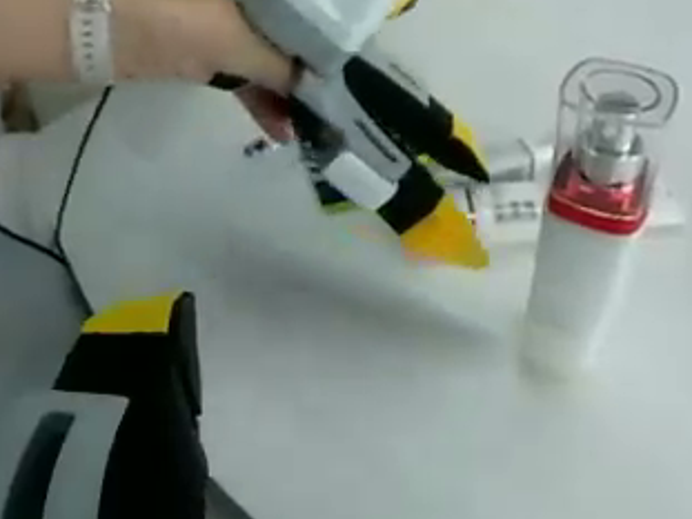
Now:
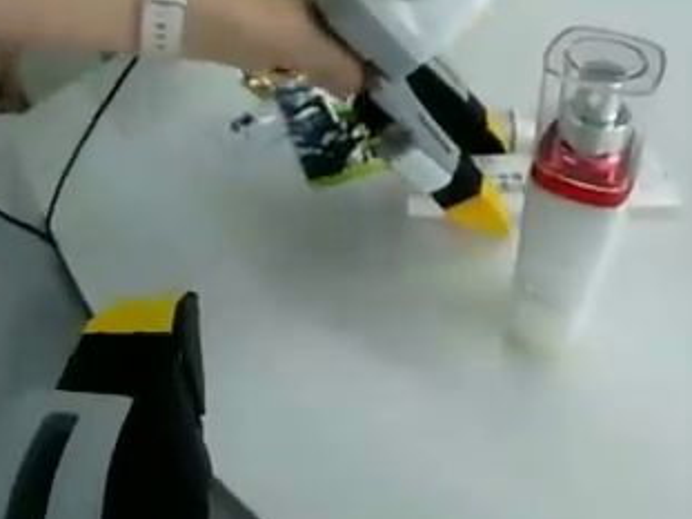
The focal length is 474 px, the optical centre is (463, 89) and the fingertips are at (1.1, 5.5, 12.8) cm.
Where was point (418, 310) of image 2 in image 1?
[429, 335]
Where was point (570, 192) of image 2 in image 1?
[585, 220]
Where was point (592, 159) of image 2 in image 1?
[607, 188]
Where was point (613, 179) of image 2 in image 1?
[627, 207]
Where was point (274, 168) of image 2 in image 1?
[284, 192]
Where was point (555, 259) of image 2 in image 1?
[569, 286]
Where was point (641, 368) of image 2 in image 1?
[652, 388]
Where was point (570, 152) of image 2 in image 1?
[586, 182]
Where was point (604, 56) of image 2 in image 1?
[618, 88]
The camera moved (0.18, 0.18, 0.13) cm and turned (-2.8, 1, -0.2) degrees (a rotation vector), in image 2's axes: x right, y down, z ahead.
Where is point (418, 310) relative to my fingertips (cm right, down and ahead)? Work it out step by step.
Match in image 1: (429, 335)
Lens distortion: too large to triangulate
Estimated depth ≈ 24.6 cm
Right of the camera ≈ -2.6 cm
Down from the camera ≈ 12.4 cm
From the fingertips = (right, down, depth) − fingertips = (-2.6, 12.4, 24.6) − (1.1, 5.5, 12.8) = (-3.7, 6.9, 11.8) cm
Between the fingers? no
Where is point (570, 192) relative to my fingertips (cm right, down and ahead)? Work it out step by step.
Match in image 1: (585, 220)
Lens distortion: small
Without the rotation = (585, 220) rotated by (2.8, -1, 0.2) degrees = (574, 195)
Disparity in x = 574 − 570 = 4 px, too small to triangulate
Estimated depth ≈ 15.9 cm
Right of the camera ≈ 3.7 cm
Down from the camera ≈ 3.6 cm
From the fingertips = (right, down, depth) − fingertips = (3.7, 3.6, 15.9) − (1.1, 5.5, 12.8) = (2.6, -1.9, 3.1) cm
Between the fingers? no
